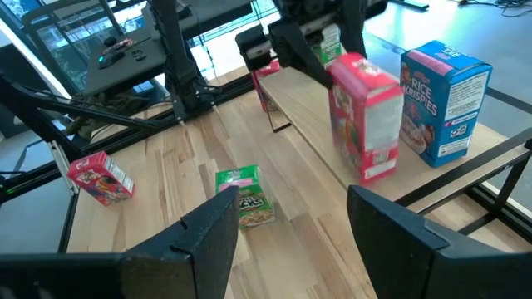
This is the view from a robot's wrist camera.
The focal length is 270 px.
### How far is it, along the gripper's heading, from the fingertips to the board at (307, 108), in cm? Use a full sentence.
Along the gripper's pointing direction, the board at (307, 108) lies ahead of the fingertips by 36.1 centimeters.

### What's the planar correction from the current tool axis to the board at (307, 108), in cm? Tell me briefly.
The gripper should go 5.2 centimeters right and 3.9 centimeters down.

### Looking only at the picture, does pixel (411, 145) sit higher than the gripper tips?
Yes.

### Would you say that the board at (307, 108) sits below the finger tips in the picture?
No.

